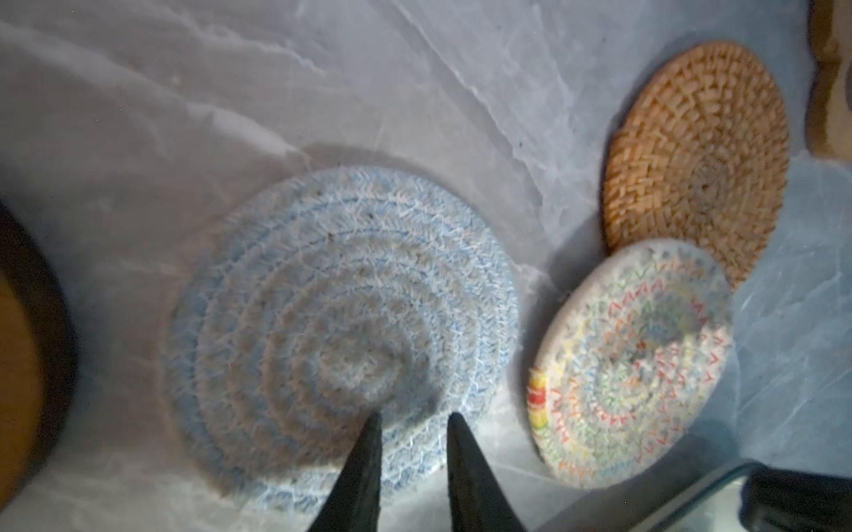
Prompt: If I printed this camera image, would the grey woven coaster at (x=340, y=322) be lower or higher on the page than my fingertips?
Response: Higher.

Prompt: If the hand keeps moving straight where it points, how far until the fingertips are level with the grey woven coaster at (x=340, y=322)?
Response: 1.0 cm.

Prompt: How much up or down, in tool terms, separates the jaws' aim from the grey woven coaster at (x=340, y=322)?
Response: 3.3 cm up.

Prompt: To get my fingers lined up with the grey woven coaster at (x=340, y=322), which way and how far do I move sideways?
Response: 2.1 cm left.

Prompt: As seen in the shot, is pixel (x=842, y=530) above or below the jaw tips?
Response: Below.

